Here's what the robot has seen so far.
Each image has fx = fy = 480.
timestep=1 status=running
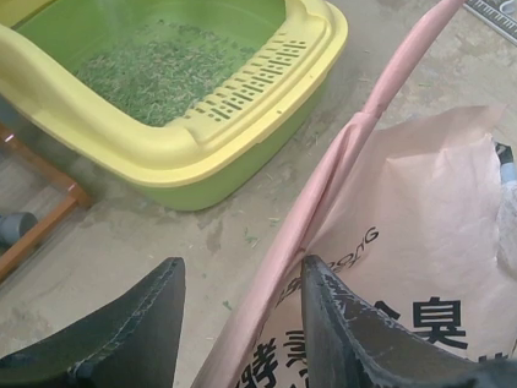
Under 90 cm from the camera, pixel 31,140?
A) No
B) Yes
B) Yes
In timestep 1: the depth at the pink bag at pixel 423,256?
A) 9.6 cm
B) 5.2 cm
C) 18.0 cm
C) 18.0 cm
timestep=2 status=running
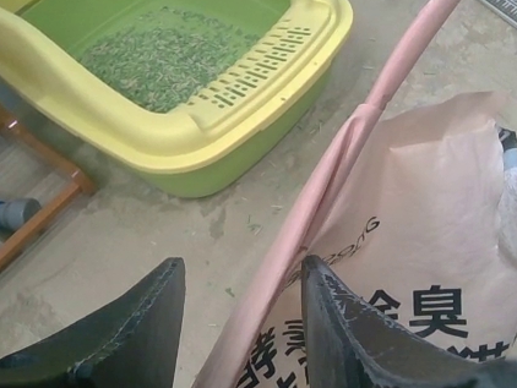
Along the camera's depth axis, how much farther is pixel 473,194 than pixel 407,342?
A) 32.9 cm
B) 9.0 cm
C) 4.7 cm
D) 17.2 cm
B) 9.0 cm
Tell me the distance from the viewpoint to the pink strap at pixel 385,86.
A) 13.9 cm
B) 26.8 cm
A) 13.9 cm
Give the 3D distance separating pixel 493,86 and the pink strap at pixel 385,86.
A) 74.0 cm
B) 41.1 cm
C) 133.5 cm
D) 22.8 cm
B) 41.1 cm
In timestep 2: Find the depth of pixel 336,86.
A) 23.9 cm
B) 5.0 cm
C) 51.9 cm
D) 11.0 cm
C) 51.9 cm
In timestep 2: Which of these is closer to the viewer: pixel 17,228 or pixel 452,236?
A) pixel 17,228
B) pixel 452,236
B) pixel 452,236
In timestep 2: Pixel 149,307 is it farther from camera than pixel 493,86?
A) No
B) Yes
A) No
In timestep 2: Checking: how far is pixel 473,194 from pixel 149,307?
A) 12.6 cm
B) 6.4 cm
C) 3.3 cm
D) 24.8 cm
A) 12.6 cm
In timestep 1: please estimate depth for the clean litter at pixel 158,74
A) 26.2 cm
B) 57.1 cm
B) 57.1 cm
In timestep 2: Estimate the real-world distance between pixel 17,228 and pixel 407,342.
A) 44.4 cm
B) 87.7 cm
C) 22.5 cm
A) 44.4 cm
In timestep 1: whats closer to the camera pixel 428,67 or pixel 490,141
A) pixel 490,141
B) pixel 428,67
A) pixel 490,141
